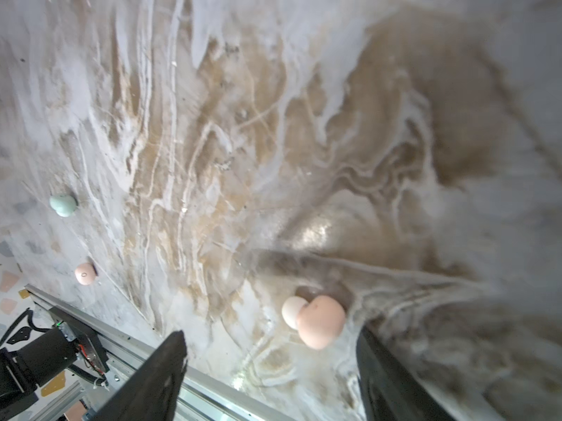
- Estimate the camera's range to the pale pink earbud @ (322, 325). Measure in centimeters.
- I'd say 9.5 cm.
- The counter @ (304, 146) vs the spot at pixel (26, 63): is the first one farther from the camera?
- No
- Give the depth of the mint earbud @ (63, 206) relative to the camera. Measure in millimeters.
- Somewhere near 192 mm.
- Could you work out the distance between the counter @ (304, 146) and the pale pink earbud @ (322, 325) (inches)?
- About 2.6 in apart.
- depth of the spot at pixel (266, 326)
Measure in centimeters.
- Roughly 12.5 cm.
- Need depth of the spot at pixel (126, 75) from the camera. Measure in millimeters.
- Somewhere near 113 mm.
